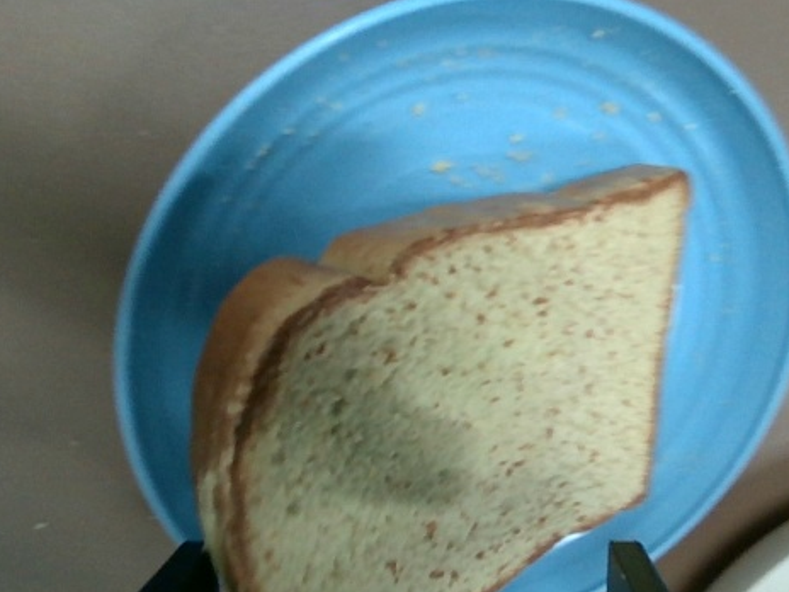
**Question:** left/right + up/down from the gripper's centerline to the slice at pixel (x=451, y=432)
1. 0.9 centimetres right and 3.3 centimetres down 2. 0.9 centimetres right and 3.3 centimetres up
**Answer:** 2. 0.9 centimetres right and 3.3 centimetres up

